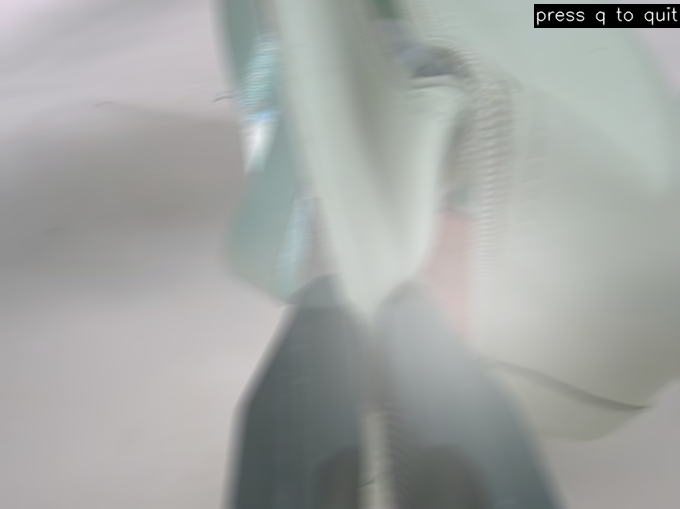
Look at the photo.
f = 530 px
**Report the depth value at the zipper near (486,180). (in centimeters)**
Approximately 8.6cm.

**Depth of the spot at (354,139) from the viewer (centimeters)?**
Approximately 8.6cm.

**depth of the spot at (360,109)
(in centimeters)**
Approximately 9.1cm.

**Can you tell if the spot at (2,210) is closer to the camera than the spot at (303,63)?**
No.

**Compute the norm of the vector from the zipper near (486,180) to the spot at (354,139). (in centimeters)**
Approximately 2.2cm.

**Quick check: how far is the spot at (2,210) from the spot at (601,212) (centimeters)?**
Approximately 27.7cm.

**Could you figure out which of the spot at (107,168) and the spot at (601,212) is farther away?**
The spot at (107,168).

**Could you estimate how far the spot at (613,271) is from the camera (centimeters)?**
Approximately 10.0cm.

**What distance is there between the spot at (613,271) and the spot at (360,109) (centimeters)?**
Approximately 5.5cm.

